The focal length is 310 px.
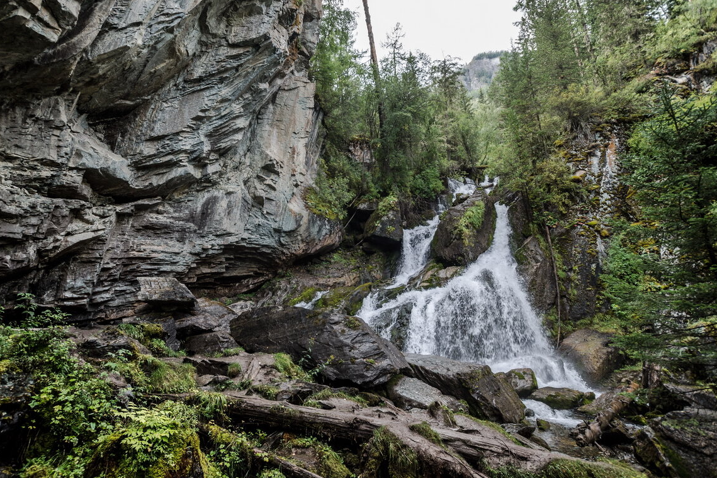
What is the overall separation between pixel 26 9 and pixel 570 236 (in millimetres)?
19257

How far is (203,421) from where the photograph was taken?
4.38m

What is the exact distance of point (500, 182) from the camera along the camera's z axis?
64.7 feet

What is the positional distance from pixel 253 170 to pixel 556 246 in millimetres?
15182

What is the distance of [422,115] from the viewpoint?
20.7 metres

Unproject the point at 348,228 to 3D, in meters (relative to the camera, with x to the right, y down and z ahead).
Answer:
(-0.68, -0.72, 21.35)

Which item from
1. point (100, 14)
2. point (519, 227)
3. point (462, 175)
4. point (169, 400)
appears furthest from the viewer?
point (462, 175)

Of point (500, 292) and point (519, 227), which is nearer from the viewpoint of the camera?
point (500, 292)

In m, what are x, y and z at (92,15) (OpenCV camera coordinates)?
(-7.02, -5.92, 8.22)

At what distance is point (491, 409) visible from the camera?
7.59 m

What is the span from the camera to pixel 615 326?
33.6 feet

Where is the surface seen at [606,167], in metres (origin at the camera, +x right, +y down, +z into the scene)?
(12.11, -3.48, 14.65)

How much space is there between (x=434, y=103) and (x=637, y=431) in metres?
23.1

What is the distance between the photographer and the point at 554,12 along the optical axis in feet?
63.9

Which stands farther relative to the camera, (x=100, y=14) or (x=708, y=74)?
(x=708, y=74)

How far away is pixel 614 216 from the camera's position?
13487 mm

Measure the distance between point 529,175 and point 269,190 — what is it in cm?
1346

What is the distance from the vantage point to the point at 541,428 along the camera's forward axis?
755cm

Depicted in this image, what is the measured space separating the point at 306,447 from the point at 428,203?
20.1m

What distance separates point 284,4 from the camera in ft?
44.4

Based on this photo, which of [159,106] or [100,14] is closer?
[100,14]

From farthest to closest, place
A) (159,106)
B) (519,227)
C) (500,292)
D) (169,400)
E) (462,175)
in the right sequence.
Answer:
1. (462,175)
2. (519,227)
3. (500,292)
4. (159,106)
5. (169,400)

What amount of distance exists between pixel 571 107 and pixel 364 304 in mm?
15304
